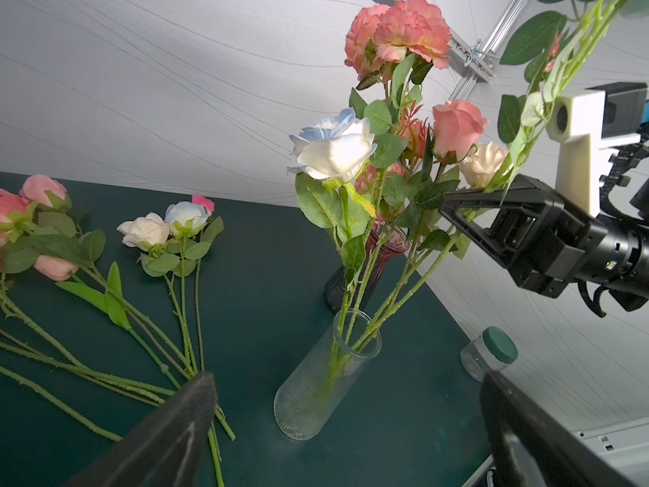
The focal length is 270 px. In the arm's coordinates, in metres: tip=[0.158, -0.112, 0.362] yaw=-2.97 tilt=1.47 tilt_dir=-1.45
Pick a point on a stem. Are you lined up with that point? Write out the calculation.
Stem: pixel (44, 393)
Where the gripper would land, going straight down: below the image
Offset right in the image ≈ -0.207 m
Offset up in the image ≈ 0.112 m
Image right, in the arm's axes = (cos(yaw), sin(yaw)) = (cos(-2.97), sin(-2.97)) = (-0.985, -0.171)
Image up, in the arm's axes = (-sin(yaw), cos(yaw)) = (0.171, -0.985)
Move = offset right × image right + offset up × image up = -0.207 × (-0.985, -0.171) + 0.112 × (0.171, -0.985) = (0.223, -0.075) m
Goal = tip + move = (0.158, -0.112) + (0.223, -0.075) = (0.381, -0.187) m
Length of the move = √(0.223² + (-0.075)²) = 0.235 m
Lined up (within 0.02 m)? 0.235 ≥ 0.02, so no
